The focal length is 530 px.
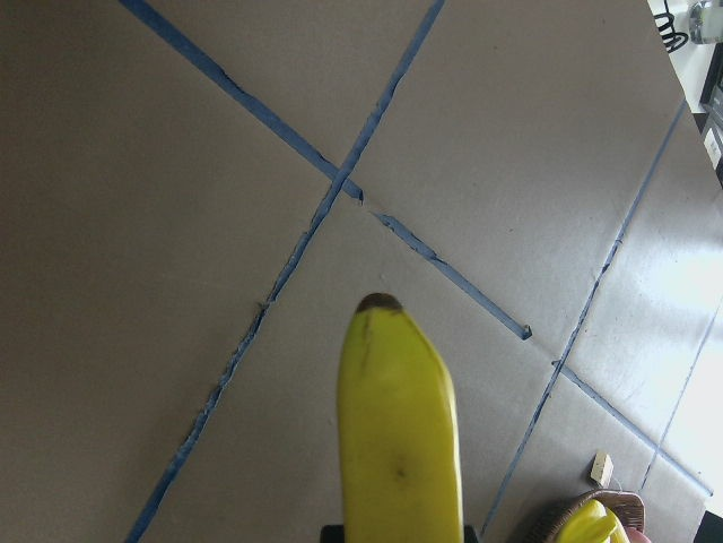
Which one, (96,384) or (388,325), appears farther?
(96,384)

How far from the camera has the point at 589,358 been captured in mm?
670

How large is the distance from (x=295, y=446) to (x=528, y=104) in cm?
37.4

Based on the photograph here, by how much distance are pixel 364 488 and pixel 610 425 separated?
72.5 centimetres

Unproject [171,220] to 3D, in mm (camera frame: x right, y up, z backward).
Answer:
(-116, 33, -319)

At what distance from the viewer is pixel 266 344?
0.377 m

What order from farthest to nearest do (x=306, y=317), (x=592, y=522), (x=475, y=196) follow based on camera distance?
(x=592, y=522), (x=475, y=196), (x=306, y=317)

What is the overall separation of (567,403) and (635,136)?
13.25 inches

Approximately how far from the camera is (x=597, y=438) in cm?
72.7

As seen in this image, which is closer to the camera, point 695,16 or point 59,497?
point 59,497

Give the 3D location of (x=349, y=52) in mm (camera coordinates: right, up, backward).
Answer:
(-9, 157, -372)

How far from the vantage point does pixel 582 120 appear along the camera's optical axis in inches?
22.05

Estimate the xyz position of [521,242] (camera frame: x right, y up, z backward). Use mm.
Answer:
(162, 32, -536)

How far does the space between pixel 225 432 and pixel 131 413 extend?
2.71 inches

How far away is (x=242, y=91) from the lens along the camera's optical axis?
331mm

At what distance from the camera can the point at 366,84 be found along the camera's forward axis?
38.6 centimetres

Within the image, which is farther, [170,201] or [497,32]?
[497,32]

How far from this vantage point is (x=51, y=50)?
267 mm

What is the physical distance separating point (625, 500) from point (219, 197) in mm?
704

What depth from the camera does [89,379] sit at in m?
0.309

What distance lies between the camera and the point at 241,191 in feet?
1.126

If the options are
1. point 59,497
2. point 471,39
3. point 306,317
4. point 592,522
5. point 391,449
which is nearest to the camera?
point 391,449

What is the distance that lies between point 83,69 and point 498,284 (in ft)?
1.303
